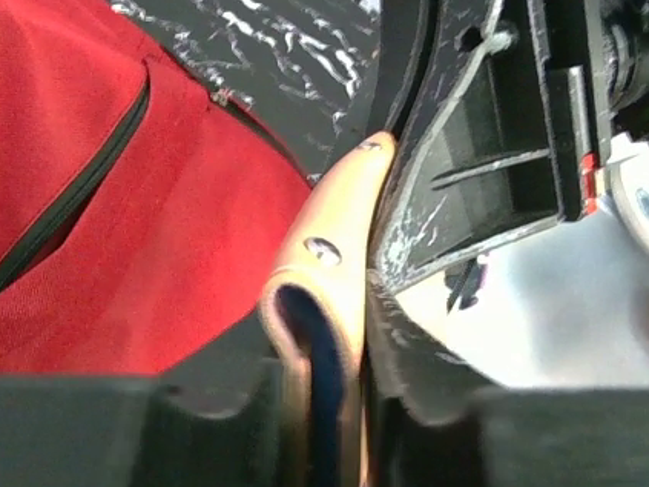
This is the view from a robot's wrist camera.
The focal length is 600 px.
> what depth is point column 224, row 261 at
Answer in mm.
~360 mm
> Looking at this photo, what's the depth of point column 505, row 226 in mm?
~188 mm
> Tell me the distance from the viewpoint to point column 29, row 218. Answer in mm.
~251 mm
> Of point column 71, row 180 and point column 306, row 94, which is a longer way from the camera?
point column 306, row 94
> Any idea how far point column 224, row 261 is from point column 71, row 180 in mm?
~121 mm
